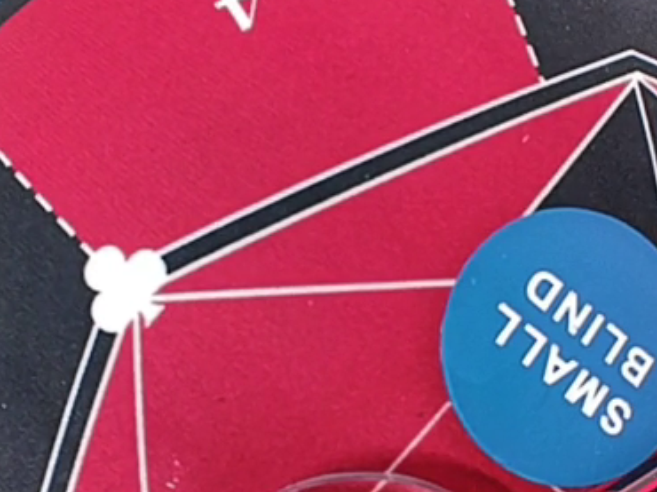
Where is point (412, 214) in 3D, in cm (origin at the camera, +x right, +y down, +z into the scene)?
(1.5, -0.6, 10.6)

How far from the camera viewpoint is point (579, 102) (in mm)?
111

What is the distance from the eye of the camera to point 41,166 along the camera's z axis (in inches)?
4.39

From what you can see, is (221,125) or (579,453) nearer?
(579,453)

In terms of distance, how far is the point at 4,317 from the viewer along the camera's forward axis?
104 millimetres

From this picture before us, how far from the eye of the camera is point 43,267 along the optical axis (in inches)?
4.18

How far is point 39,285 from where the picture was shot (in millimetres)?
105

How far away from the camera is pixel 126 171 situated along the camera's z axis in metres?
0.110

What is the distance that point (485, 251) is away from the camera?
101 millimetres

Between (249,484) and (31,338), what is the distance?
4.9 cm

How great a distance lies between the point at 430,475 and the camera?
0.312 ft

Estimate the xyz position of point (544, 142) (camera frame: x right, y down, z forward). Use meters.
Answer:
(0.041, -0.020, 0.109)

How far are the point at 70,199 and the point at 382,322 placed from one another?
64 millimetres

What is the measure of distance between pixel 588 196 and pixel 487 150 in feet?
0.070

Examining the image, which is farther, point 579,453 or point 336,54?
point 336,54

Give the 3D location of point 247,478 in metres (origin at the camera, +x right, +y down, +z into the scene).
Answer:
(-0.014, 0.039, 0.096)

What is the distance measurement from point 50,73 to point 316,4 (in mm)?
58

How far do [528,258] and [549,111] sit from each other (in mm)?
32

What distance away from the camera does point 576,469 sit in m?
0.091

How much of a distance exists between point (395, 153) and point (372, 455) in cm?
5.4
